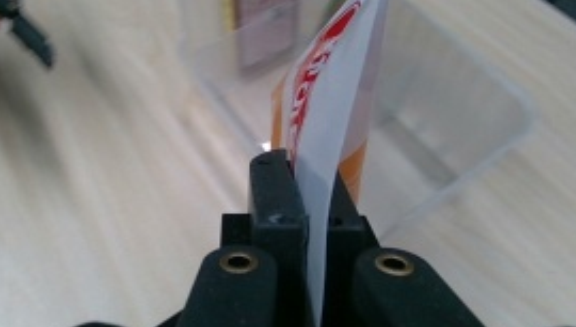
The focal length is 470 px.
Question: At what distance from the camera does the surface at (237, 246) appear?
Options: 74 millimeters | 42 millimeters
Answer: 74 millimeters

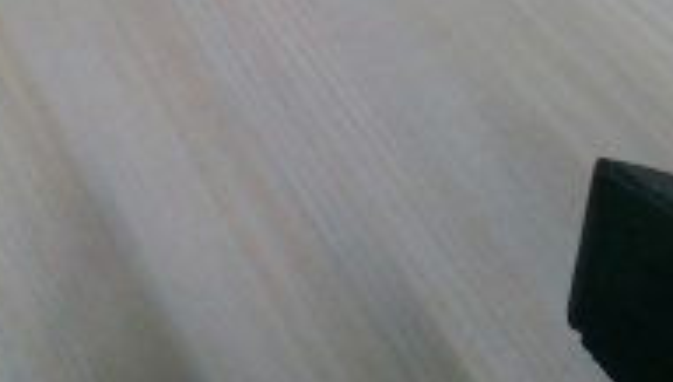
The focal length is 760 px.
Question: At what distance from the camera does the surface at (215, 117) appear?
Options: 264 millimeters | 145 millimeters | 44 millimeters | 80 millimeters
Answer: 145 millimeters

